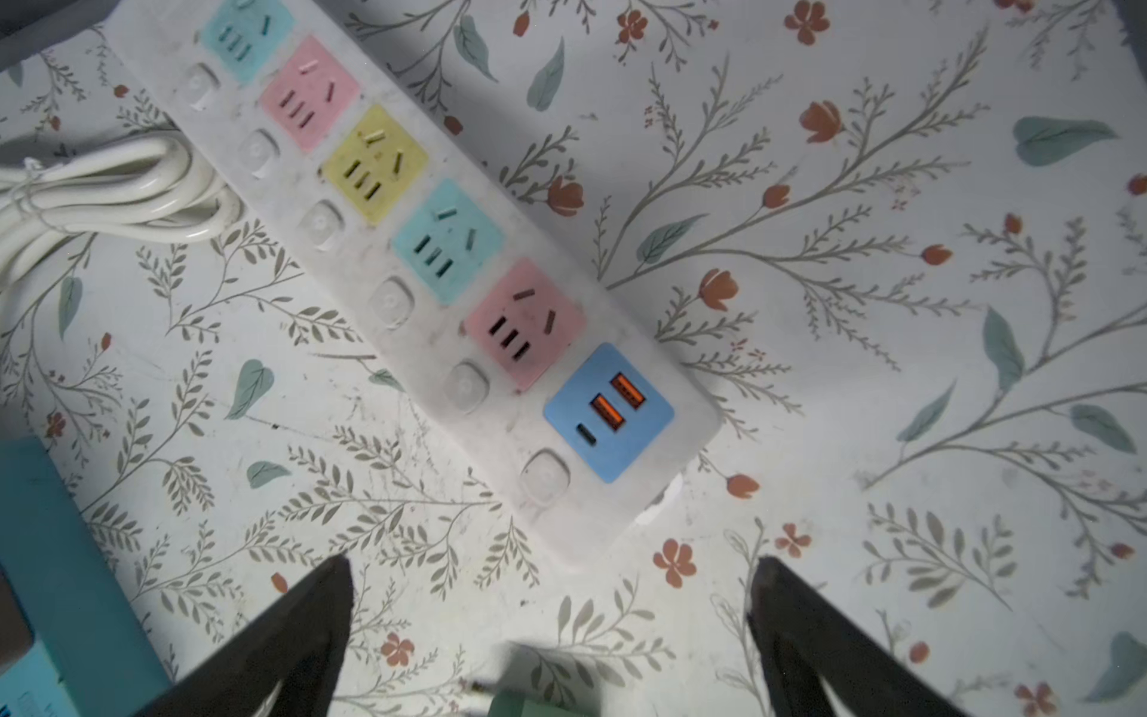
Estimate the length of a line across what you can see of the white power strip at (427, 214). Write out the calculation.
Real size: about 7.3 cm
Opposite edges: (336, 301), (478, 167)
Apparent size = sqrt((478 - 336)^2 + (301 - 167)^2) = 195 px
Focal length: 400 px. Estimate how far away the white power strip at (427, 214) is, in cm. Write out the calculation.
Distance from the camera = focal length * real size / apparent size = 400 * 7.3 / 195 = 15.0 cm
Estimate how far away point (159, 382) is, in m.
0.203
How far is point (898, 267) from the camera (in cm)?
15.6
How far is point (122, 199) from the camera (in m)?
0.173
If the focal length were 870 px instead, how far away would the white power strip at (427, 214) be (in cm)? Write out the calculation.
Distance from the camera = focal length * real size / apparent size = 870 * 7.3 / 195 = 32.6 cm
